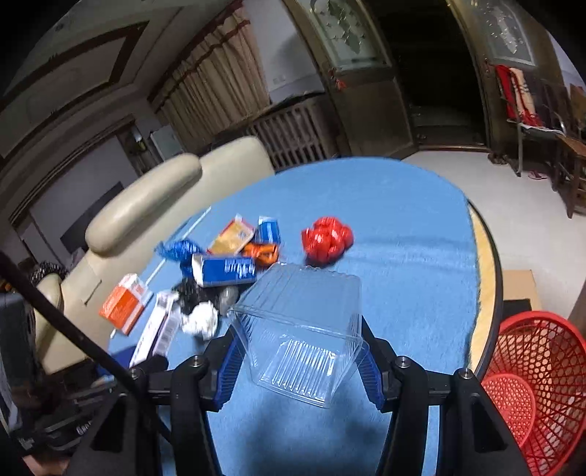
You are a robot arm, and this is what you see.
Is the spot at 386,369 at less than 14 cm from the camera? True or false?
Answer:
True.
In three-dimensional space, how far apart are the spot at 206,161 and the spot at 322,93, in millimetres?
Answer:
1625 mm.
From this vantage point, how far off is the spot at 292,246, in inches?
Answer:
15.1 in.
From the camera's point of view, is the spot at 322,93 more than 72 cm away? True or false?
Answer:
True.
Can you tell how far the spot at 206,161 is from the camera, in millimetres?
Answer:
815 mm.
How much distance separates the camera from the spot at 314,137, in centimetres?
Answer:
191.1 cm.
